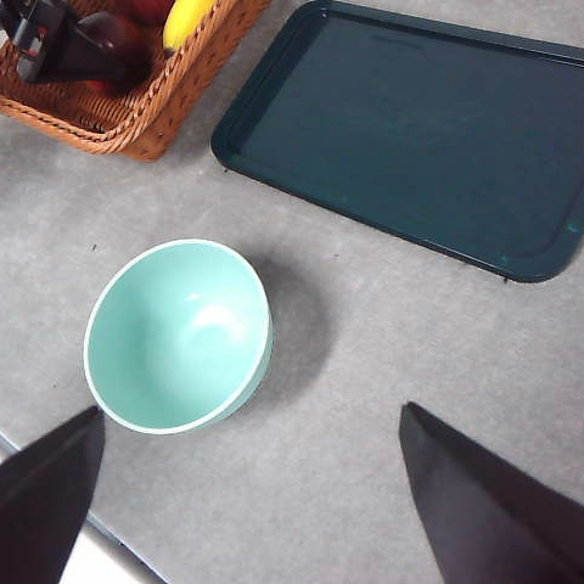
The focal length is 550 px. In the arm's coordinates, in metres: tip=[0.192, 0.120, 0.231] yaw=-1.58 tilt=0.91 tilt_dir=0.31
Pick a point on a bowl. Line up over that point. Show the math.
Bowl: pixel (178, 343)
Spot straight below the gripper: (392, 511)
Gap right in the picture: about -0.128 m
Gap up in the picture: about 0.106 m
Picture right, in the arm's axes = (cos(yaw), sin(yaw)) = (cos(-1.58), sin(-1.58)) = (-0.009, -1.000)
Picture up, in the arm's axes = (-sin(yaw), cos(yaw)) = (1.000, -0.009)
Move = gap right * picture right + gap up * picture up = -0.128 * (-0.009, -1.000) + 0.106 * (1.000, -0.009) = (0.107, 0.127) m
Target = tip + move = (0.192, 0.120) + (0.107, 0.127) = (0.299, 0.247) m
Length of the move = sqrt(0.107^2 + 0.127^2) = 0.166 m
Already lined up (within 0.02 m)? 0.166 >= 0.02, so no
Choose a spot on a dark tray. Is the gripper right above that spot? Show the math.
Dark tray: pixel (470, 142)
Spot straight below the gripper: (392, 511)
Gap right in the picture: about 0.075 m
Gap up in the picture: about 0.220 m
Picture right, in the arm's axes = (cos(yaw), sin(yaw)) = (cos(-1.58), sin(-1.58)) = (-0.009, -1.000)
Picture up, in the arm's axes = (-sin(yaw), cos(yaw)) = (1.000, -0.009)
Move = gap right * picture right + gap up * picture up = 0.075 * (-0.009, -1.000) + 0.220 * (1.000, -0.009) = (0.219, -0.077) m
Target = tip + move = (0.192, 0.120) + (0.219, -0.077) = (0.411, 0.043) m
Length of the move = sqrt(0.219^2 + (-0.077)^2) = 0.232 m
Lined up (within 0.02 m)? 0.232 >= 0.02, so no
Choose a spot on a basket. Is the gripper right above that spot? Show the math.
Basket: pixel (135, 124)
Spot straight below the gripper: (392, 511)
Gap right in the picture: about -0.139 m
Gap up in the picture: about 0.250 m
Picture right, in the arm's axes = (cos(yaw), sin(yaw)) = (cos(-1.58), sin(-1.58)) = (-0.009, -1.000)
Picture up, in the arm's axes = (-sin(yaw), cos(yaw)) = (1.000, -0.009)
Move = gap right * picture right + gap up * picture up = -0.139 * (-0.009, -1.000) + 0.250 * (1.000, -0.009) = (0.251, 0.137) m
Target = tip + move = (0.192, 0.120) + (0.251, 0.137) = (0.443, 0.257) m
Length of the move = sqrt(0.251^2 + 0.137^2) = 0.286 m
Lined up (within 0.02 m)? 0.286 >= 0.02, so no
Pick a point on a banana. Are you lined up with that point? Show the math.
Banana: pixel (181, 29)
Spot straight below the gripper: (392, 511)
Gap right in the picture: about -0.112 m
Gap up in the picture: about 0.342 m
Picture right, in the arm's axes = (cos(yaw), sin(yaw)) = (cos(-1.58), sin(-1.58)) = (-0.009, -1.000)
Picture up, in the arm's axes = (-sin(yaw), cos(yaw)) = (1.000, -0.009)
Move = gap right * picture right + gap up * picture up = -0.112 * (-0.009, -1.000) + 0.342 * (1.000, -0.009) = (0.343, 0.109) m
Target = tip + move = (0.192, 0.120) + (0.343, 0.109) = (0.535, 0.229) m
Length of the move = sqrt(0.343^2 + 0.109^2) = 0.360 m
Lined up (within 0.02 m)? 0.360 >= 0.02, so no
